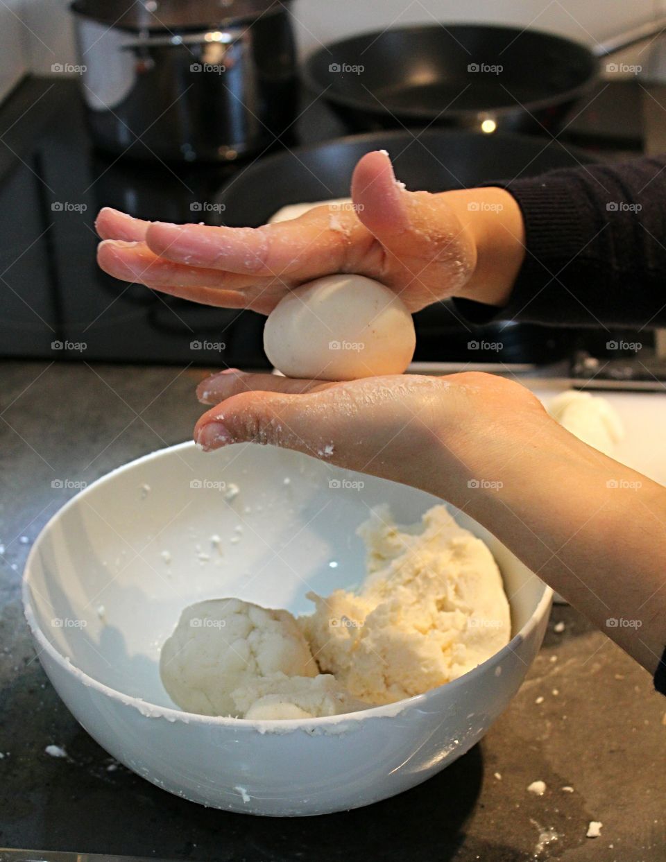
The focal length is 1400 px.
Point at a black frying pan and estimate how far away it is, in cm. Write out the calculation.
Location: (422, 173)
Opposite edges: (259, 160), (573, 333)
Apparent size = sqrt((573 - 259)^2 + (333 - 160)^2) = 359 px
Physical size: about 25.2 cm
Depth = focal length * physical size / apparent size = 1400 * 25.2 / 359 = 98.3 cm
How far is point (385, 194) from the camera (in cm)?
58.9
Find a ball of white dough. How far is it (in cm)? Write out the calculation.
Location: (230, 653)
Opposite edges: (159, 673), (301, 634)
Apparent size = sqrt((301 - 159)^2 + (673 - 634)^2) = 147 px
Physical size: about 6.4 cm
Depth = focal length * physical size / apparent size = 1400 * 6.4 / 147 = 61.0 cm
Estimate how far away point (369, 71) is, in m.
1.15
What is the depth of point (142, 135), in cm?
107.5
